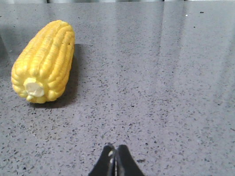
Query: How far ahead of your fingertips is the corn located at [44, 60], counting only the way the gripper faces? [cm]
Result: about 10.4 cm
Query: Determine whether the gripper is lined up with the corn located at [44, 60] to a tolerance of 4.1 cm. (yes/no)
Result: no
